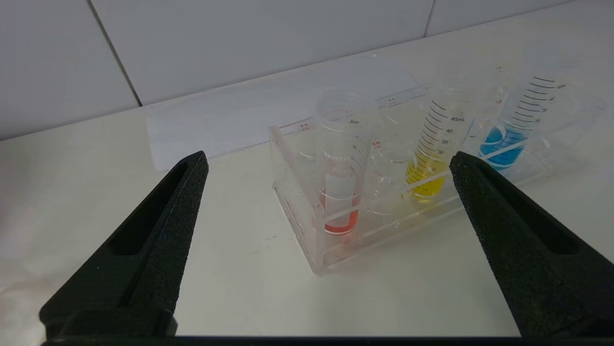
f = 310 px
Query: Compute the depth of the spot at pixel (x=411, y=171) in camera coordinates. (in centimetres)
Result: 22.7 cm.
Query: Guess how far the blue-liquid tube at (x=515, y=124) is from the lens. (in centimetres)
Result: 22.1 cm.
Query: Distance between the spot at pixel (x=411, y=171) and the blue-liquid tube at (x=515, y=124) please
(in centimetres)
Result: 8.1 cm.
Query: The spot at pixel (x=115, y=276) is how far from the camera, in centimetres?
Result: 6.7 cm.
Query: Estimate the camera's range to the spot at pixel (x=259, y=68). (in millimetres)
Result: 386 mm.
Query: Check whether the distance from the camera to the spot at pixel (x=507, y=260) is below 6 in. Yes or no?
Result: Yes.
